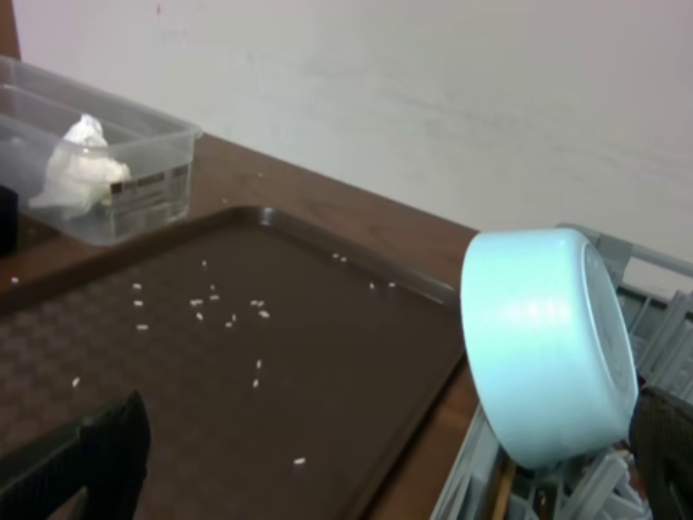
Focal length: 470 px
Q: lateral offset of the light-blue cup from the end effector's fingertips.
Right by 60 mm.
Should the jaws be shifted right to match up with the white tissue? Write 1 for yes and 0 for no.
0
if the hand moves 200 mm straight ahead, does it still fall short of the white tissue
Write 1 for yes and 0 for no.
1
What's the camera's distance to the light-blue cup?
185 mm.
